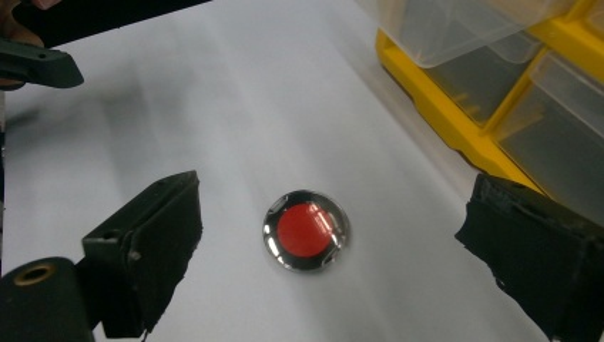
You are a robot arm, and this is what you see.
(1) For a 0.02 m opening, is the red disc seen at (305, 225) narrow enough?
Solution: Nope.
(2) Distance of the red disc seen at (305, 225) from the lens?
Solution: 22.6 cm.
